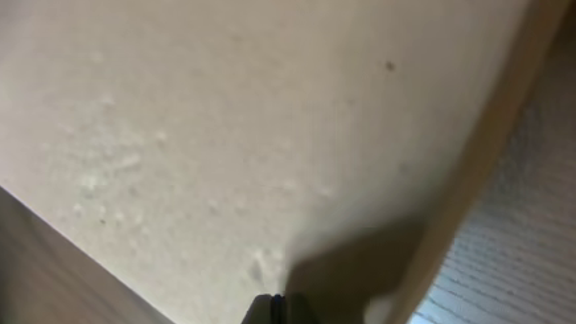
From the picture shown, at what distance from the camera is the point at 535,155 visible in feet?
0.568

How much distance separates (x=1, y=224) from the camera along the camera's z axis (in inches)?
13.51

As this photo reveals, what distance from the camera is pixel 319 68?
0.339 ft

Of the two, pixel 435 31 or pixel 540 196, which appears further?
pixel 540 196

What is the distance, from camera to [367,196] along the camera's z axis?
0.329ft

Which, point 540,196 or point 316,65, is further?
point 540,196

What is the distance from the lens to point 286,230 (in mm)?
105

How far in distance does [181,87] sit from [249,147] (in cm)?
2.7

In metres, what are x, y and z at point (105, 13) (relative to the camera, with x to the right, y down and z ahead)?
(-0.055, -0.045, 0.128)

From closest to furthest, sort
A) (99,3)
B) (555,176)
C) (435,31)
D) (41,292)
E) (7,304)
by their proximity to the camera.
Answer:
(435,31) < (99,3) < (555,176) < (41,292) < (7,304)

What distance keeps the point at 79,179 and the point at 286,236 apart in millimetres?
72

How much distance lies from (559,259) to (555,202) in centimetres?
2.4

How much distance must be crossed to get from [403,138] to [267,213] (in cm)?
3.8

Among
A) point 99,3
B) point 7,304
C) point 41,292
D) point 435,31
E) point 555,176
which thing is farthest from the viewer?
point 7,304

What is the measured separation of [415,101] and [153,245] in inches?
3.19

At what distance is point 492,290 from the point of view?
18.7 centimetres

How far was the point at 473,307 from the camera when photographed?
191 mm

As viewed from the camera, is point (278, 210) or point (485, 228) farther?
point (485, 228)

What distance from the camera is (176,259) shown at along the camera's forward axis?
4.69 inches

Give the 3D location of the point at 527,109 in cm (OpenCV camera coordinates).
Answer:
(9.5, -2.1, 17.1)

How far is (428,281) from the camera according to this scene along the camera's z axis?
0.652 ft

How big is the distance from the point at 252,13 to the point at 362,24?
0.092ft

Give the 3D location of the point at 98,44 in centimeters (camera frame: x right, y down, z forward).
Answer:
(-5.8, -3.6, 13.0)
